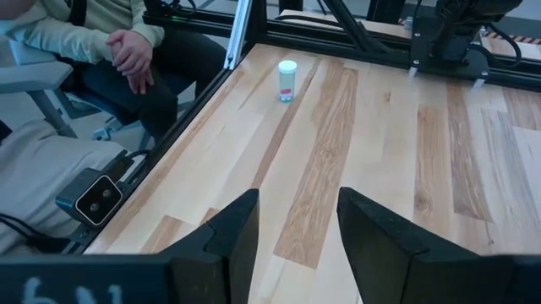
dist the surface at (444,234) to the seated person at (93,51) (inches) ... 36
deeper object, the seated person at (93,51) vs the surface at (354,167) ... seated person at (93,51)
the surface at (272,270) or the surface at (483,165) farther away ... surface at (483,165)
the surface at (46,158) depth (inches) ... 21
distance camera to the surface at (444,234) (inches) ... 12
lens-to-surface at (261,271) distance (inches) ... 11
